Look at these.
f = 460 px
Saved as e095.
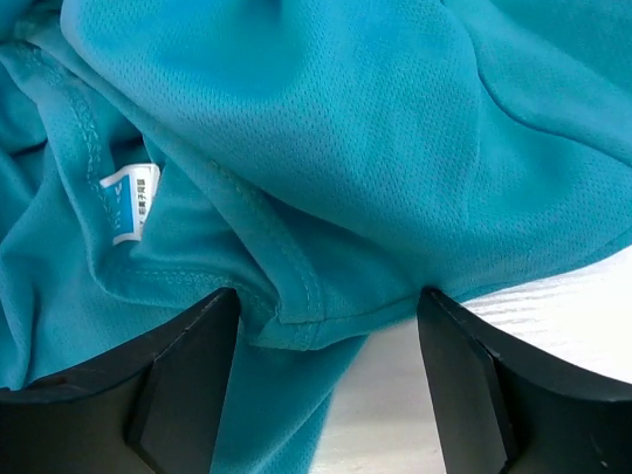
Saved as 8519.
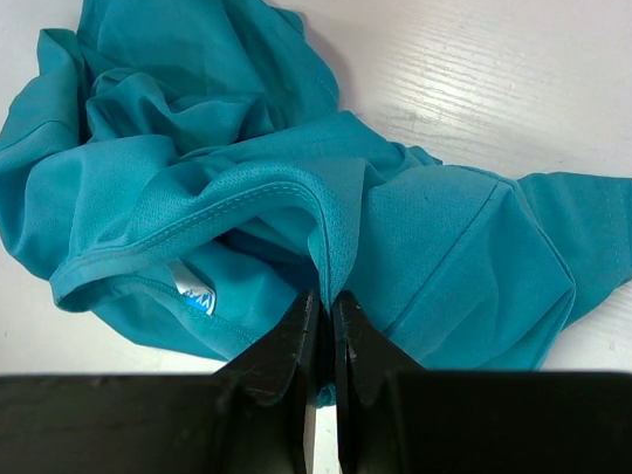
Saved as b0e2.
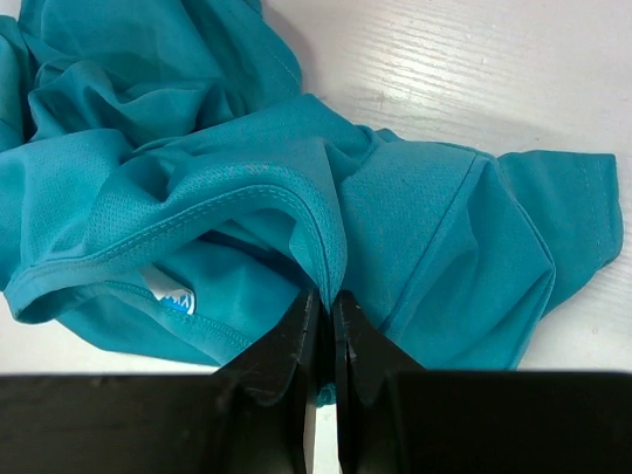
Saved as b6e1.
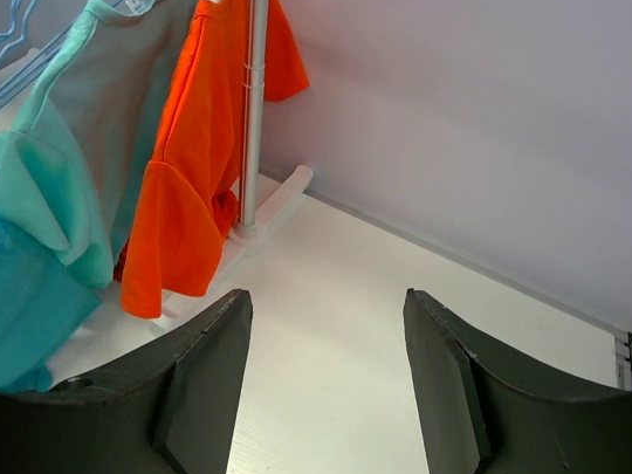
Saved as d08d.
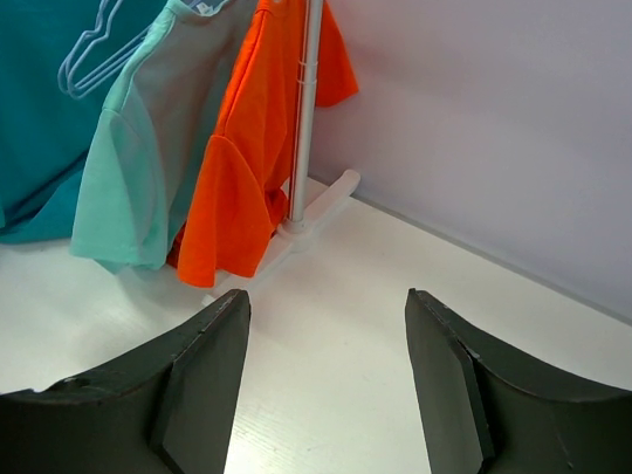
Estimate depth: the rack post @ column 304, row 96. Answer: 21.0 in.
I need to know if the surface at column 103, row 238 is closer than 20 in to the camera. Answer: Yes.
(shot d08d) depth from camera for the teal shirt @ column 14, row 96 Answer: 21.5 in.
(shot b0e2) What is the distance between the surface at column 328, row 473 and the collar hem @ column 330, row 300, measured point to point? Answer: 6.8 in.
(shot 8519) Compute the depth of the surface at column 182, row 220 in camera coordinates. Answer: 6.4 in.
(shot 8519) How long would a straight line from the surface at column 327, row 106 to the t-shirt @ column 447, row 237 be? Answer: 5.0 in.
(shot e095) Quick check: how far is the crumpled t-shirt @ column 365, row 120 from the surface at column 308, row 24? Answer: 1.2 in.
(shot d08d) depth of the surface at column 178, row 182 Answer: 20.6 in.
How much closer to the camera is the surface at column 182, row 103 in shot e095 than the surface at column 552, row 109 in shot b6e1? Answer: 17.7 in.
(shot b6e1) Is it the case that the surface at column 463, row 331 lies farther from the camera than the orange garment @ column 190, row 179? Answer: No.
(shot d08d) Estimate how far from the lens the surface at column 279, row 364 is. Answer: 21.6 in.
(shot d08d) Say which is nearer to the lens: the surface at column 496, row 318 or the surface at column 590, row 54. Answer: The surface at column 590, row 54.
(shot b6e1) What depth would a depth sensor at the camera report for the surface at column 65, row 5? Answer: 30.7 in.
